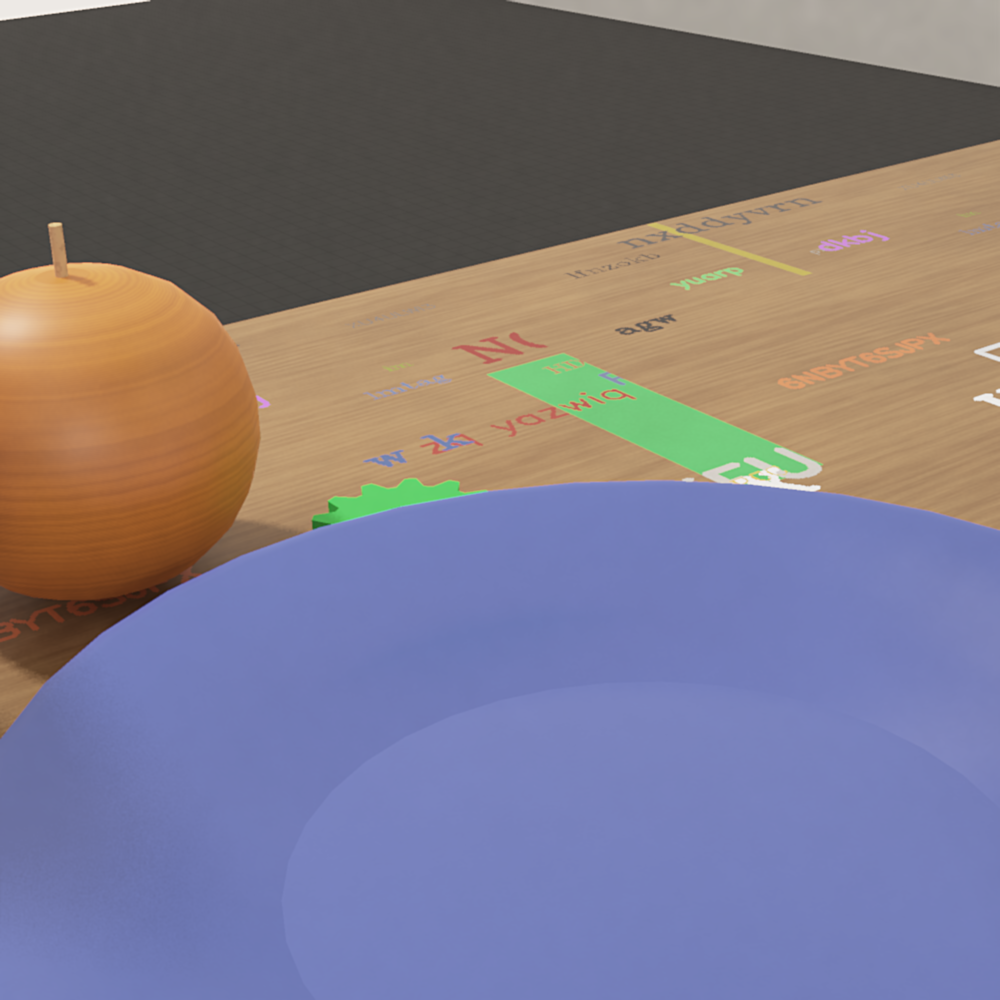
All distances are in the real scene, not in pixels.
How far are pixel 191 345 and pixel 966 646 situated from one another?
153 millimetres

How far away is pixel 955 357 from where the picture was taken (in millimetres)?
483

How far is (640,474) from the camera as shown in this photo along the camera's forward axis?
0.419 metres

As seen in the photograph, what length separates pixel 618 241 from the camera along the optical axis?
590 mm

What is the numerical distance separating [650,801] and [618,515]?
0.074m

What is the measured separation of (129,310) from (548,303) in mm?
209

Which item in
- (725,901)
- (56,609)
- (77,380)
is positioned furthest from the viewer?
(56,609)

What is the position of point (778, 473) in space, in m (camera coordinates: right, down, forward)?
(0.064, -0.006, 0.418)

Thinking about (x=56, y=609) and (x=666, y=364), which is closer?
(x=56, y=609)

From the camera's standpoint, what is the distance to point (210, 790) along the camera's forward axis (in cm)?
28.7

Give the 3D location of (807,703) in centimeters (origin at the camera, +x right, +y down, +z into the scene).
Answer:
(5.3, 3.5, 31.7)

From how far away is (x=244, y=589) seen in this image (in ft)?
1.061

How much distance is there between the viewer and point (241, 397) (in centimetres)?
35.7

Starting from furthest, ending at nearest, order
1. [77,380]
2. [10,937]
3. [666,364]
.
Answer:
[666,364]
[77,380]
[10,937]

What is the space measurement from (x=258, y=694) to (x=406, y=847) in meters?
0.043

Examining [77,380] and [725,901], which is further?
[77,380]

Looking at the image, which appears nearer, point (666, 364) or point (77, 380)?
point (77, 380)

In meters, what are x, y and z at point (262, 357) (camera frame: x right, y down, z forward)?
(-0.065, -0.039, 0.499)

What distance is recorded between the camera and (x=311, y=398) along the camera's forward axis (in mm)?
470

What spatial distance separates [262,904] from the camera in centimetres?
26.8

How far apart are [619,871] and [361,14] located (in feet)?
14.979

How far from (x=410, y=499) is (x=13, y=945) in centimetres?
17.1

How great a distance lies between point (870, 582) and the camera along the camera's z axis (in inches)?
13.06
